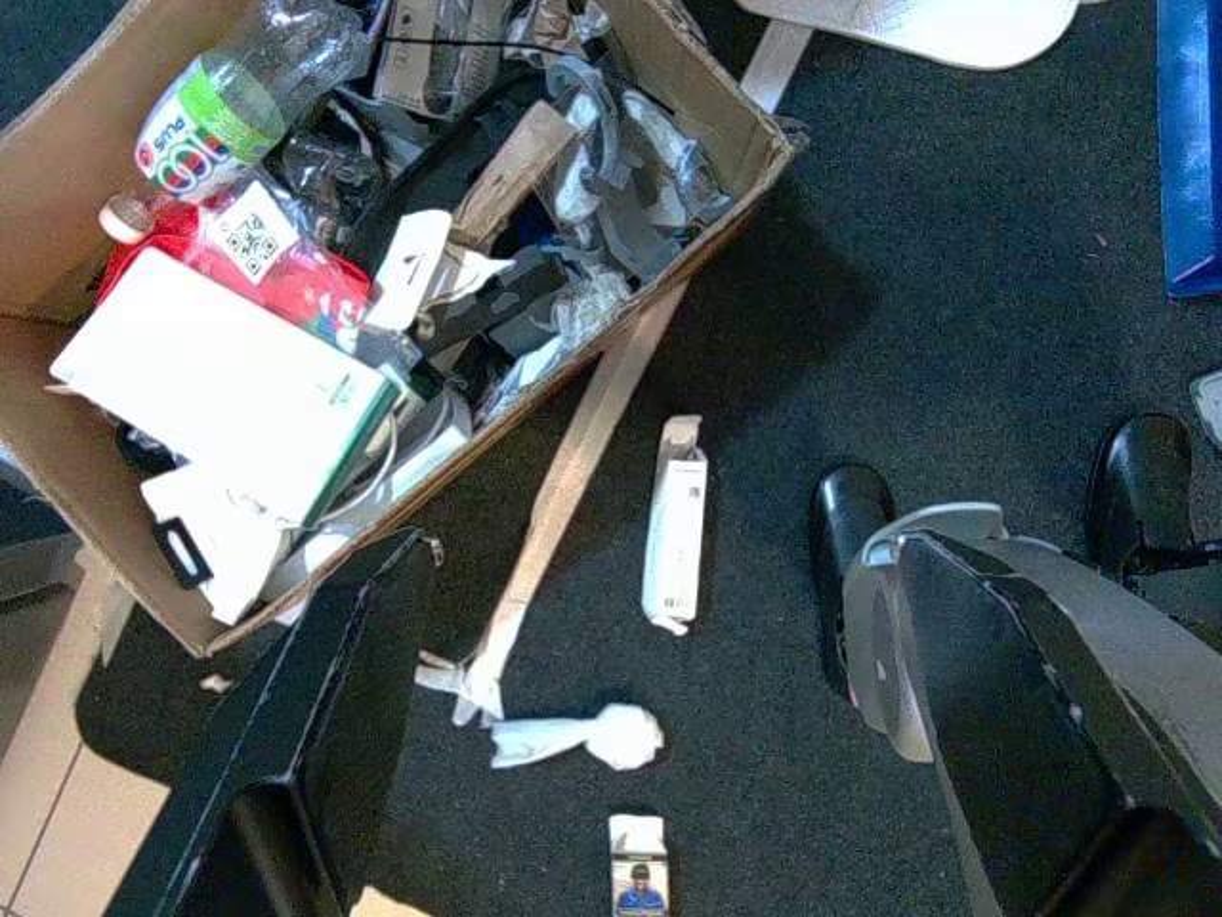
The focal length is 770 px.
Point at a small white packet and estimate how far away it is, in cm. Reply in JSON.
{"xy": [676, 526], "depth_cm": 60.6}
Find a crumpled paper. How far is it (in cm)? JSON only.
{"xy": [573, 736], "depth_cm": 63.0}
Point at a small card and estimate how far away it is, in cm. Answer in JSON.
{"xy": [638, 891], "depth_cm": 63.0}
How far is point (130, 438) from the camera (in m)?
0.55
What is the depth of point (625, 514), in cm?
63.7
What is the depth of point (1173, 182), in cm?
60.1
